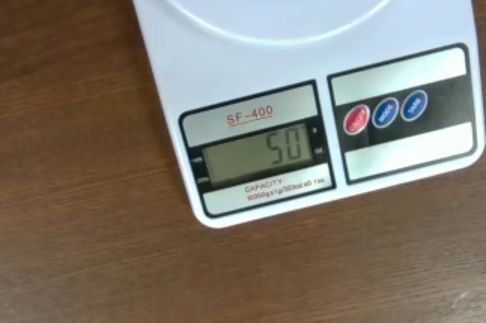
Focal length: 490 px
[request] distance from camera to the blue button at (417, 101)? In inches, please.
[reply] The blue button at (417, 101) sits about 9.4 in away.
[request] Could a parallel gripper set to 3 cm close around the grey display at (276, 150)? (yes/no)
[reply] Yes.
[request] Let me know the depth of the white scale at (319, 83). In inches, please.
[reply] Around 9.2 in.
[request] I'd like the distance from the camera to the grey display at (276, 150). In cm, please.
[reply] The depth is 24.2 cm.
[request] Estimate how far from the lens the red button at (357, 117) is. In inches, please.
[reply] The red button at (357, 117) sits about 9.4 in away.
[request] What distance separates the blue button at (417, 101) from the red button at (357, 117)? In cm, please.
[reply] That's roughly 3.0 cm.
